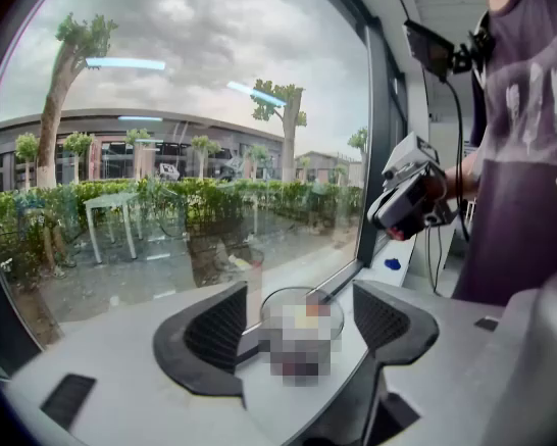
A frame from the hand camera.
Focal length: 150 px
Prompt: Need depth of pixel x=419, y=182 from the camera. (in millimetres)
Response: Roughly 151 mm from the viewpoint.

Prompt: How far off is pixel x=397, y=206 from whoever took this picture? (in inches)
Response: It's 6.2 in away.

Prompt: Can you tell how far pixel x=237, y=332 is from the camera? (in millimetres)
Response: 78 mm, roughly.

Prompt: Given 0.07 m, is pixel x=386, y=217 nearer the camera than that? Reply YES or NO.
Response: NO

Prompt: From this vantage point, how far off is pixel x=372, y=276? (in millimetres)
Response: I'd say 820 mm.

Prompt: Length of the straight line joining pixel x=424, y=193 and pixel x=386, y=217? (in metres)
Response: 0.075 m

